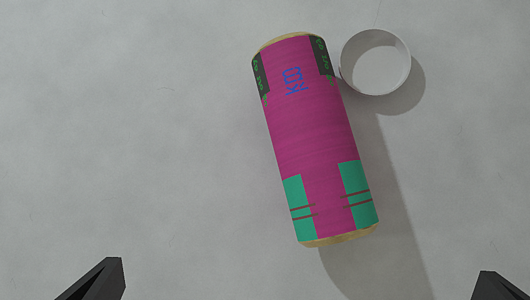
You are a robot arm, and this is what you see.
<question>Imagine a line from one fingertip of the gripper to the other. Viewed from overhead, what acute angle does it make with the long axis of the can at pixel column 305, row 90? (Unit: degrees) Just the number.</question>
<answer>74</answer>
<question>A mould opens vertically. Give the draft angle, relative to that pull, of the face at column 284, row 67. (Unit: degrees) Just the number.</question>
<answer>74</answer>
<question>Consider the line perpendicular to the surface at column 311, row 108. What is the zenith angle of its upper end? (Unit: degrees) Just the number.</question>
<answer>5</answer>
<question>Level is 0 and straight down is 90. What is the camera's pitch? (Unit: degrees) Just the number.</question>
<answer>80</answer>
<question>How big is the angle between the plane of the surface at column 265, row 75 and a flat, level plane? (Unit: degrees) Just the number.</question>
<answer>48</answer>
